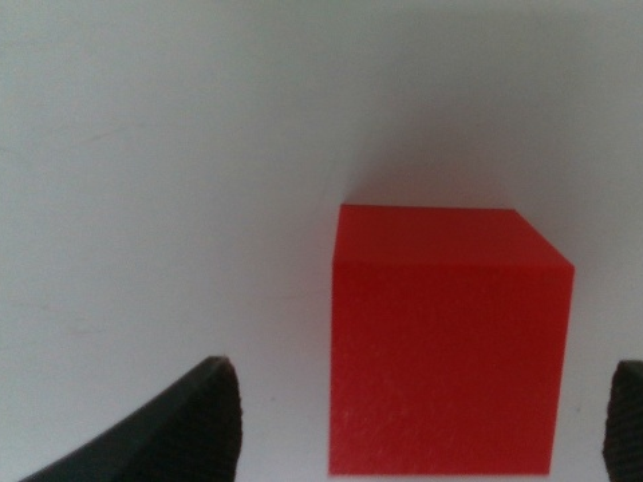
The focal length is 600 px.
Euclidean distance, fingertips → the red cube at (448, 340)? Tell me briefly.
My estimate: 14 mm.

